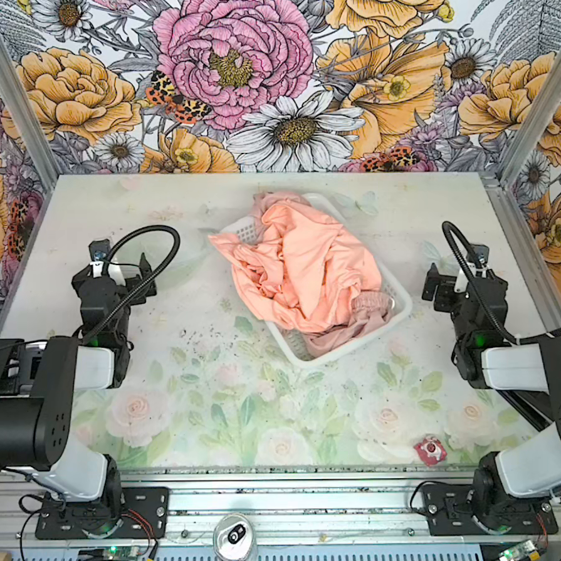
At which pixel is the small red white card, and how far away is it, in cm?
(430, 450), 76.4 cm
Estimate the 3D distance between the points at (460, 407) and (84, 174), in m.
1.037
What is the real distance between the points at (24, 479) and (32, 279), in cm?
62.6
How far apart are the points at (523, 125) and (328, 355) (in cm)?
77.1
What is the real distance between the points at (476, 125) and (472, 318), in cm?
59.7
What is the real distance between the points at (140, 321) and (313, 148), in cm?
59.6
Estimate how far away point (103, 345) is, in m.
0.749
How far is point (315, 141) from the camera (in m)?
1.201
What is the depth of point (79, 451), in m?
0.591
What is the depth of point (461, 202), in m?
1.189
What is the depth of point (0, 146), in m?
1.039
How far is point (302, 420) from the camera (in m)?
0.851
